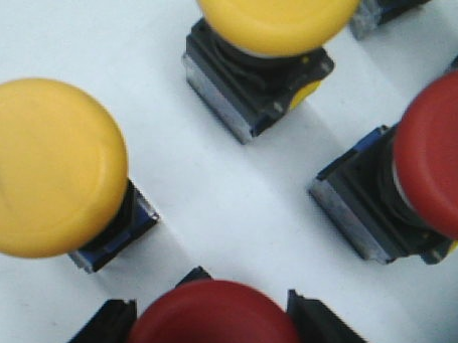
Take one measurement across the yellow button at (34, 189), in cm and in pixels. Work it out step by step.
Real size ≈ 3.7 cm
Edges: (34, 78), (34, 256)
Apparent size = 256 − 78 = 178 px
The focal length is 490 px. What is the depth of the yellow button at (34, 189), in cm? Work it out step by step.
Depth = focal length × real size / apparent size = 490 × 3.7 / 178 = 10.2 cm
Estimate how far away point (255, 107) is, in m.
0.14
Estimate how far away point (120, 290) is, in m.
0.17
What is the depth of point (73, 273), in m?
0.17
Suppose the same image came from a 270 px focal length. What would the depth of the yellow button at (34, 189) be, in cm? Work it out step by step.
Depth = focal length × real size / apparent size = 270 × 3.7 / 178 = 5.6 cm
